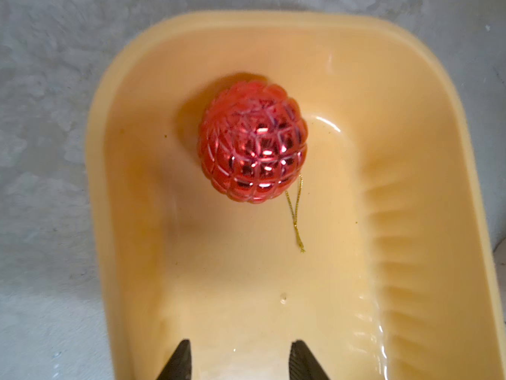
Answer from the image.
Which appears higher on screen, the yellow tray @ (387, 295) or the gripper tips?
The yellow tray @ (387, 295).
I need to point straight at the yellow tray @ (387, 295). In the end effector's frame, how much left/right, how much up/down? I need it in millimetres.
right: 102, down: 39
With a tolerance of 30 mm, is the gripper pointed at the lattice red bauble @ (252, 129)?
No.
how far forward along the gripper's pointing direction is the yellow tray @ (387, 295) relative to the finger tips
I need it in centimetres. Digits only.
7.1
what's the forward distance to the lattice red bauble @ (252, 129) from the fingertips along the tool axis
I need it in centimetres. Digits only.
6.0
